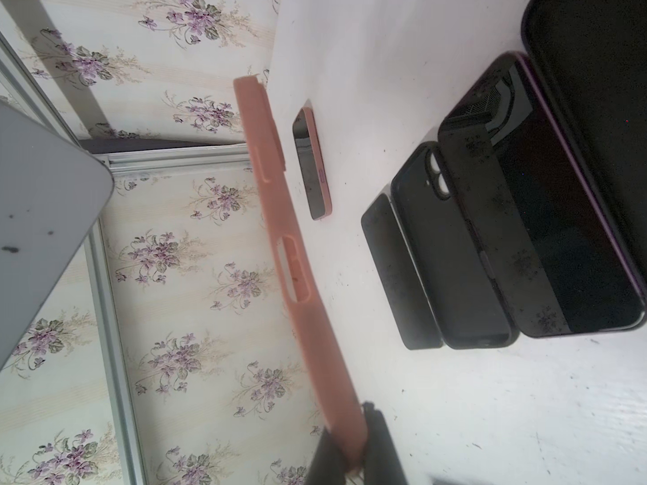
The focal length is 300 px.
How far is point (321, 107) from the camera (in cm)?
40.6
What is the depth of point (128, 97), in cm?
61.7
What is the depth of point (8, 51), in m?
0.407
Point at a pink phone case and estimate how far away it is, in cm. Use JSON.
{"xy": [317, 341], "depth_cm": 8.4}
